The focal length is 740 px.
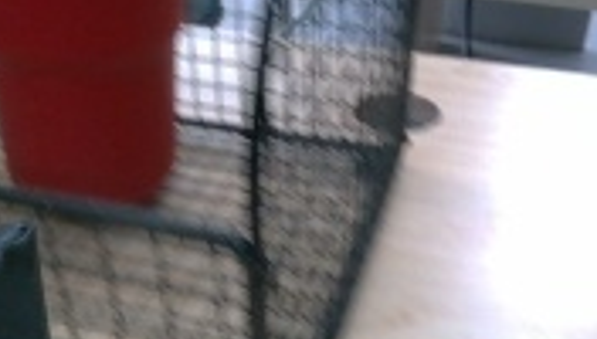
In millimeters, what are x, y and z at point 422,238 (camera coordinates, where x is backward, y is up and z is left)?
(-311, -30, -53)

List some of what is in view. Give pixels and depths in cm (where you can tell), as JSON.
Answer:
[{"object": "basket mesh", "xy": [306, 133]}, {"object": "disc", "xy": [398, 110]}, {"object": "red tumbler", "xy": [72, 11], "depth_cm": 25.7}]

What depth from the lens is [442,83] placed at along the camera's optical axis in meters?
0.448

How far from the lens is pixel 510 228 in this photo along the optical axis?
0.316 m

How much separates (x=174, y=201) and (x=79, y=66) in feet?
0.282

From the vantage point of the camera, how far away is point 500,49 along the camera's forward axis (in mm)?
2108

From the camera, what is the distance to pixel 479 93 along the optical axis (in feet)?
1.427

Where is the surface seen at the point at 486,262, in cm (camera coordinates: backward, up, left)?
(-29.7, -3.8, -7.7)

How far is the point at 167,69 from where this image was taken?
0.294 m

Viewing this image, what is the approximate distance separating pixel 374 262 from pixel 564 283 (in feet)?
0.249

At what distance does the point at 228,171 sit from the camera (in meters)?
0.355

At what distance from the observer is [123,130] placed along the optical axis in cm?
29.1

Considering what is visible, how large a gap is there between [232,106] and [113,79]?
134 millimetres

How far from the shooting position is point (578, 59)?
6.796 feet

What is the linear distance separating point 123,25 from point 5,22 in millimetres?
39

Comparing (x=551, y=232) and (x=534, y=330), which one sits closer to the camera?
(x=534, y=330)
